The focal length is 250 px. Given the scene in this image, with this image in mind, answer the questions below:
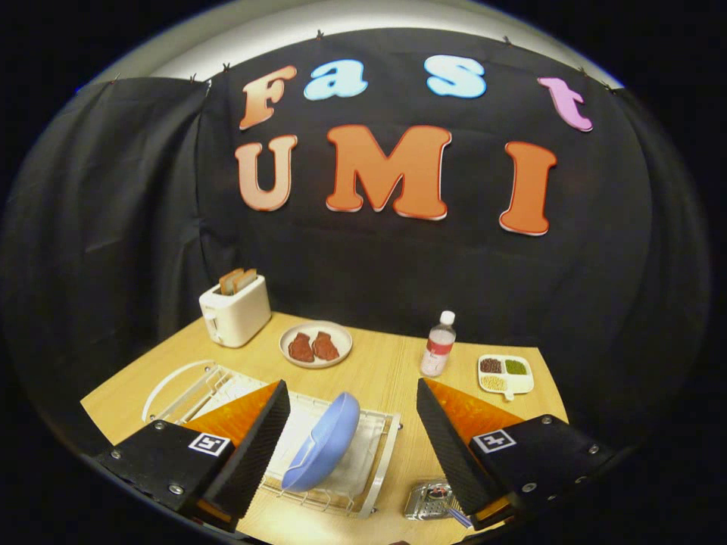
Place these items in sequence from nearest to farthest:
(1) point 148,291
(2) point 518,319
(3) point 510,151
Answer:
(3) point 510,151, (2) point 518,319, (1) point 148,291

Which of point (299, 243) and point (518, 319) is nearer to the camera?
point (518, 319)

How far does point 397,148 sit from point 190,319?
106.3 cm

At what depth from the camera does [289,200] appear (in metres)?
0.717

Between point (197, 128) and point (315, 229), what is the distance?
81.1 cm

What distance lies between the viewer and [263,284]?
26.83 inches

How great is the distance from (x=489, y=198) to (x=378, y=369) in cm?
55.0

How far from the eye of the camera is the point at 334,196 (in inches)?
26.32

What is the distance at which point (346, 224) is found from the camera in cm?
68.5

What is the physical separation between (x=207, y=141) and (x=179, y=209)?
349 mm

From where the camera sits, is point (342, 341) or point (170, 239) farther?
point (170, 239)

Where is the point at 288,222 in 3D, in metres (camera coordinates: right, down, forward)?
(-0.236, -0.184, 0.744)

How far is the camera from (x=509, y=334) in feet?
2.098

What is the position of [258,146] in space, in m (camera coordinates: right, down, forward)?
(-0.346, -0.495, 0.683)

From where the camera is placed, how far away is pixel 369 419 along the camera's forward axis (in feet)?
1.246

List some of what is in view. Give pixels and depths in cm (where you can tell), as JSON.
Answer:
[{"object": "small metal basket", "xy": [425, 502]}, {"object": "white toaster", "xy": [235, 310], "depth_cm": 55.5}, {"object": "white wire dish rack", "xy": [382, 461]}, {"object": "clear bottle", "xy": [438, 345]}, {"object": "spoon", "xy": [459, 516]}]

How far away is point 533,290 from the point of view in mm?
574

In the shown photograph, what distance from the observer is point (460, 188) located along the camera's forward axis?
0.556m
